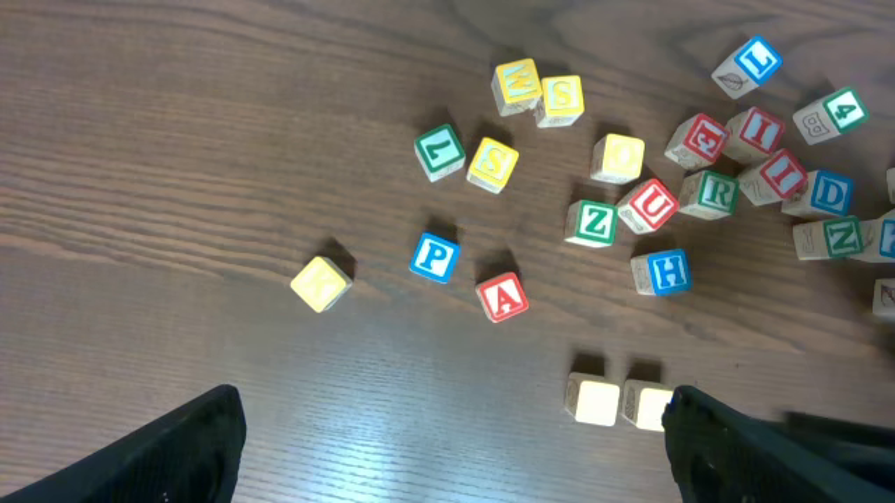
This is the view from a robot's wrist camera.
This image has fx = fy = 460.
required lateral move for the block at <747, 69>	right
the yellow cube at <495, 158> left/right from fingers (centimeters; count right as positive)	3.4
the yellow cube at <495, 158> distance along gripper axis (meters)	0.267
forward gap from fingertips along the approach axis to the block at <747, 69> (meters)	0.310
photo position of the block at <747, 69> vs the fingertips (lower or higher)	higher
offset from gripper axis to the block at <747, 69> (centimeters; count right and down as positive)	23.3, -4.6
